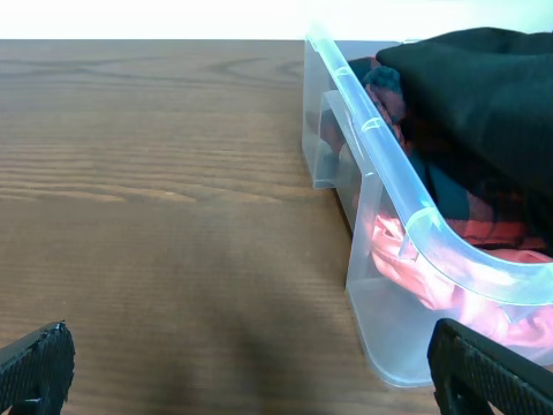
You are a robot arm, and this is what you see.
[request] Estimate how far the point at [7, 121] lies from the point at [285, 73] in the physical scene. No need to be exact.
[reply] 33 centimetres
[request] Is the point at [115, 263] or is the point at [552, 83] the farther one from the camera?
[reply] The point at [115, 263]
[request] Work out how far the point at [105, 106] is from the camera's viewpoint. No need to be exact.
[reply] 41 centimetres
